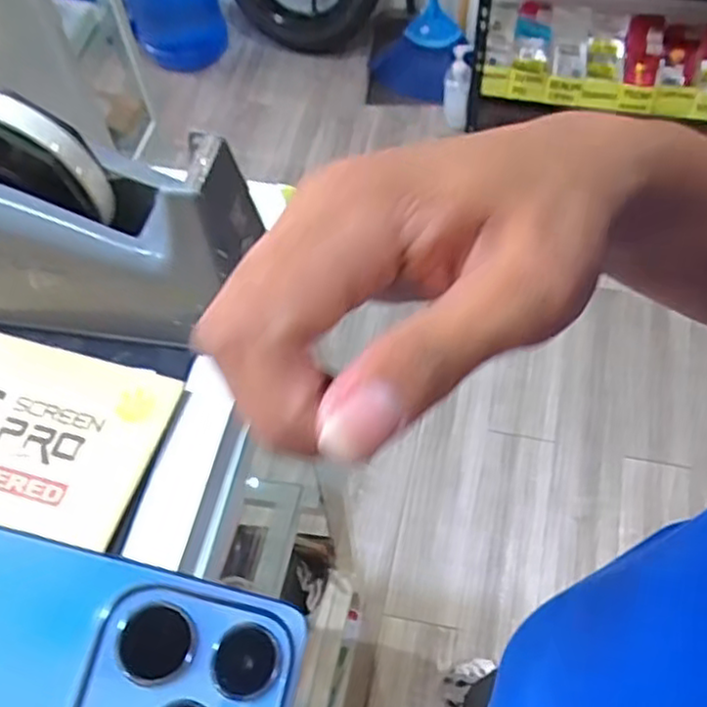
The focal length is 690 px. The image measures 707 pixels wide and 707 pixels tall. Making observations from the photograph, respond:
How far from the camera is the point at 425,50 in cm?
196.1

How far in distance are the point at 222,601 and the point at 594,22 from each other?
1.904 m

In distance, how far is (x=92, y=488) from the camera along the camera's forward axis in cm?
33.7

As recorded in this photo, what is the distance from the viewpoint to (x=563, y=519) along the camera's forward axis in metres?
1.411

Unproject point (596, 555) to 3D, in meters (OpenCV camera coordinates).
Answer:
(0.528, 0.438, 1.403)

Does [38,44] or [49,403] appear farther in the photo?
[38,44]

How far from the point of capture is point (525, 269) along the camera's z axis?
0.174 metres

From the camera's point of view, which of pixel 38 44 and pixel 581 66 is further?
pixel 581 66

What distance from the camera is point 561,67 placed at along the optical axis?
1897 millimetres

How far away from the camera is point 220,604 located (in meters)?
0.170

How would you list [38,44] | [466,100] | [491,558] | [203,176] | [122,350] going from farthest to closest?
1. [466,100]
2. [491,558]
3. [38,44]
4. [122,350]
5. [203,176]

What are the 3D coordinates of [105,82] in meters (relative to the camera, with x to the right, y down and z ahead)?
(-0.479, -0.513, 1.496)

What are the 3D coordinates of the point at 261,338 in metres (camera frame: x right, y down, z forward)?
(-0.022, -0.002, 0.171)

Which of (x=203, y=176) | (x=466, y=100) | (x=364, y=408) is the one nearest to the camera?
(x=364, y=408)

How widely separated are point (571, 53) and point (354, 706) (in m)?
1.634

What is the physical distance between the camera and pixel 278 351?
0.171 meters

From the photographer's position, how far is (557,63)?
73.62 inches

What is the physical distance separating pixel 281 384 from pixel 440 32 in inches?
74.55

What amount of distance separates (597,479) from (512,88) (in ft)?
3.280

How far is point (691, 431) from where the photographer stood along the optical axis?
1443mm

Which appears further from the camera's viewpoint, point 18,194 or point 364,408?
point 18,194

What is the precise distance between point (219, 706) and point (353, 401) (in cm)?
8.3

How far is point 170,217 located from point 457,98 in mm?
1675
